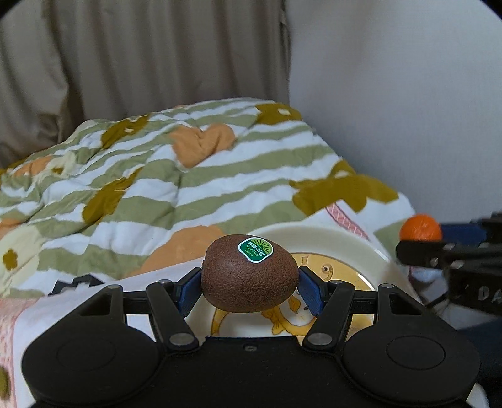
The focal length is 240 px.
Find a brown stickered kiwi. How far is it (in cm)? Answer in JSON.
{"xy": [237, 285], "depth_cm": 12.3}
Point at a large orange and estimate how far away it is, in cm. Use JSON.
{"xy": [420, 227], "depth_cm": 13.4}
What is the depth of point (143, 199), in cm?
50.2
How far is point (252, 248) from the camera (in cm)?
13.3
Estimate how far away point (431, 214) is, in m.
0.535
